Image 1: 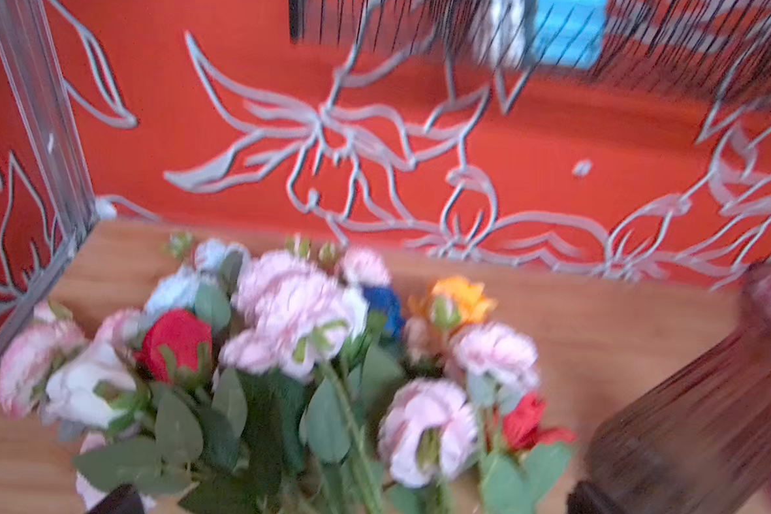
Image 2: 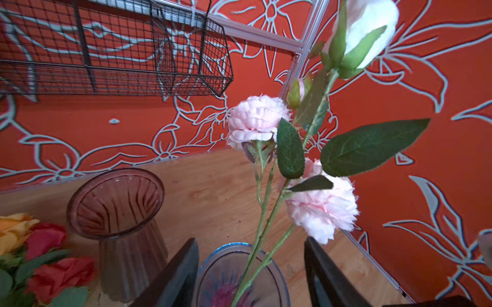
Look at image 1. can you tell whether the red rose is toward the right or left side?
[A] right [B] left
B

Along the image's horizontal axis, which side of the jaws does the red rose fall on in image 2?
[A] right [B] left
B

